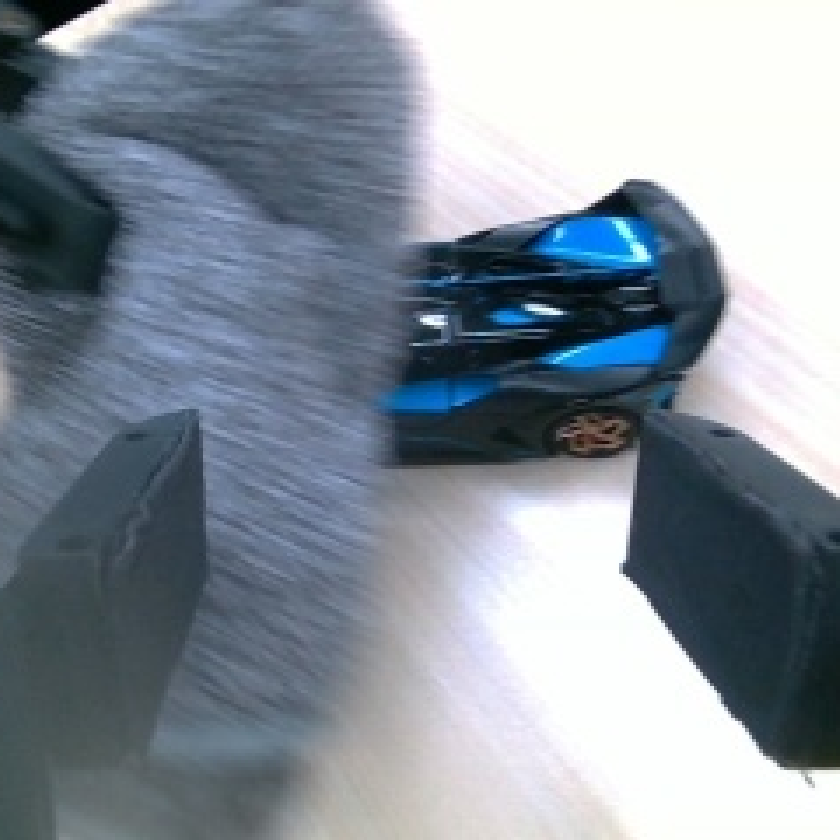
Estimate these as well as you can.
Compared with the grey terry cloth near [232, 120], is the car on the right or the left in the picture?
right

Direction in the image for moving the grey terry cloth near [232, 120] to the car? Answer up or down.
down

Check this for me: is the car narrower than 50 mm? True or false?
false

